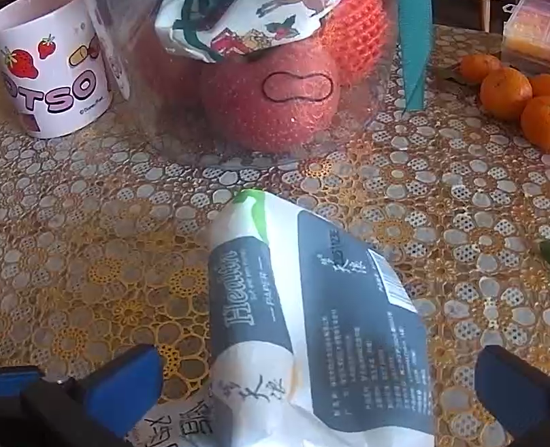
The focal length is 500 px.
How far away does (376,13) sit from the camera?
316 mm

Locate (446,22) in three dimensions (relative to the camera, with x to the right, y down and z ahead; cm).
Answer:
(51.8, -62.8, 142.0)

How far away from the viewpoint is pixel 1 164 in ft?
1.119

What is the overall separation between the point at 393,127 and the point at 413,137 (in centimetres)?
1.7

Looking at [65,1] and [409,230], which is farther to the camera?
[65,1]

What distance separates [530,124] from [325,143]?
0.135 metres

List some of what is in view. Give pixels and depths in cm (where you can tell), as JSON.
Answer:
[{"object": "pouch", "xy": [173, 438], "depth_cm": 17.4}, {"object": "clear tub", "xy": [265, 54]}, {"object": "strawberry mug", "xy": [57, 60], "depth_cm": 31.6}]

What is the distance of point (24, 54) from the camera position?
30.2cm

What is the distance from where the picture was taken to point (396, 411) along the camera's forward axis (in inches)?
6.01

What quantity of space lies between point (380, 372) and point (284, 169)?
16.7 centimetres

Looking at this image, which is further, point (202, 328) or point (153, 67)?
point (153, 67)

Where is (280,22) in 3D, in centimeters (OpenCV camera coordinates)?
(0.2, -10.7, 25.6)

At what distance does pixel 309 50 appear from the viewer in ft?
0.899

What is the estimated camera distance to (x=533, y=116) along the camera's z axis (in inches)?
11.50

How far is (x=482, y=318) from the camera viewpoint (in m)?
0.219

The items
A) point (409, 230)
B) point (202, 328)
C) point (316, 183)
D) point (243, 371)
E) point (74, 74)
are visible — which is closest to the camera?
point (243, 371)

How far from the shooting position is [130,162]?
1.058 ft
